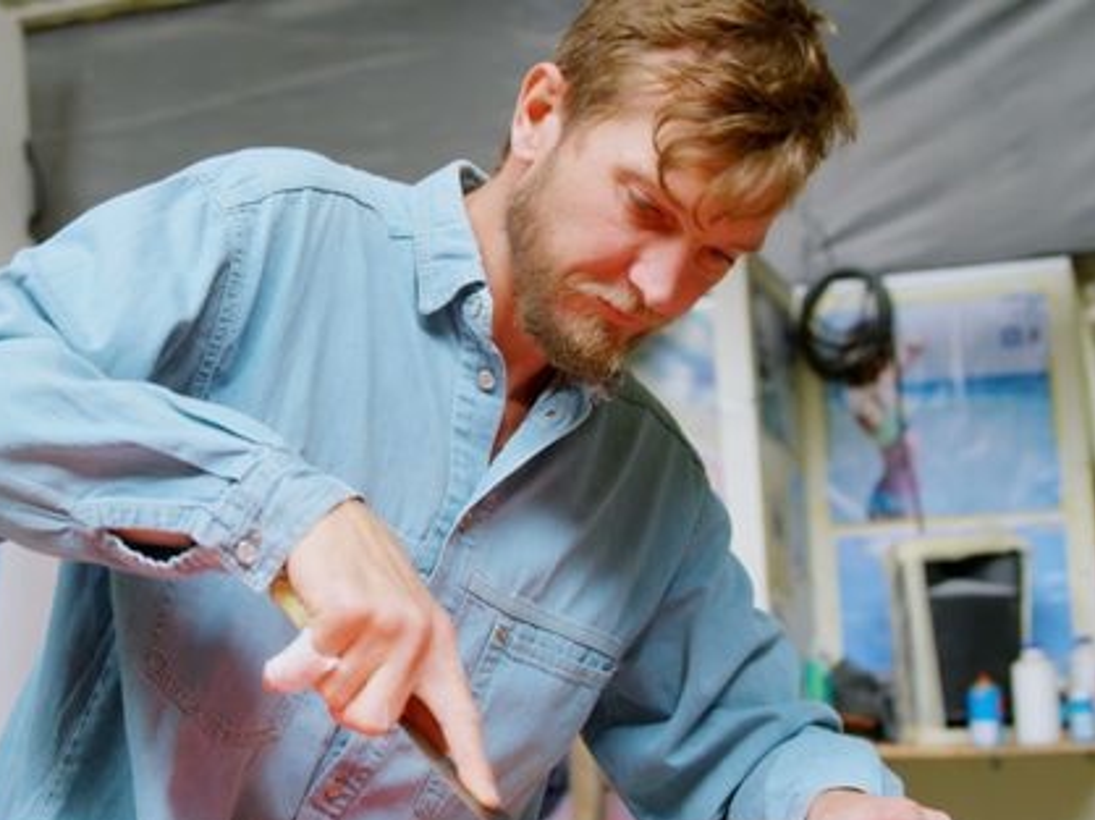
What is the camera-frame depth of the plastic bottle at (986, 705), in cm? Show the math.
Edge pixels: (984, 673), (986, 747)
Actual size across the line of sight ≈ 12.1 cm
Apparent size = √((986 - 984)² + (747 - 673)²) = 74 px
Focal length ≈ 1750 px
Distance from the camera = focal length · actual size / apparent size = 1750 · 12.1 / 74 = 286.1 cm
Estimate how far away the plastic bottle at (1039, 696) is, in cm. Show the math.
Edge pixels: (1033, 646), (1037, 746)
Actual size across the line of sight ≈ 16.2 cm
Apparent size = √((1037 - 1033)² + (746 - 646)²) = 100 px
Distance from the camera = focal length · actual size / apparent size = 1750 · 16.2 / 100 = 283.5 cm
